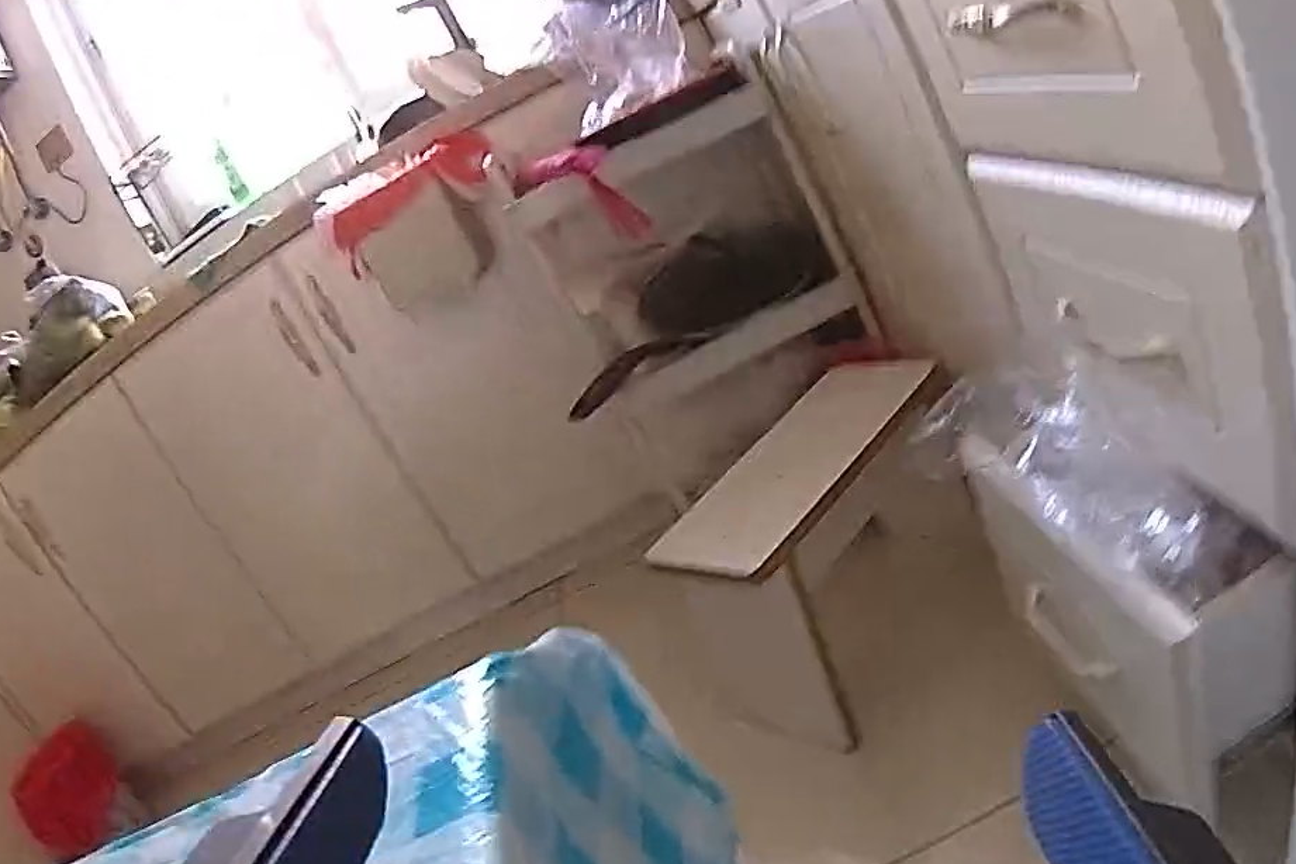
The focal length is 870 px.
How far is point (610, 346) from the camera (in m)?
1.249
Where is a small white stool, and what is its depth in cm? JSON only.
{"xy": [771, 528], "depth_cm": 83.2}
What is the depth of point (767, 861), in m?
0.816
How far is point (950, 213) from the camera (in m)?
0.722
